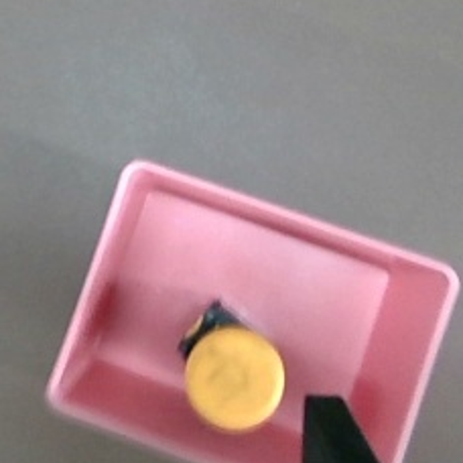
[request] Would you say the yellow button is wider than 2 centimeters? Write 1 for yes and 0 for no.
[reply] 1
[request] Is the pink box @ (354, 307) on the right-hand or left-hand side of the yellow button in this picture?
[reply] right
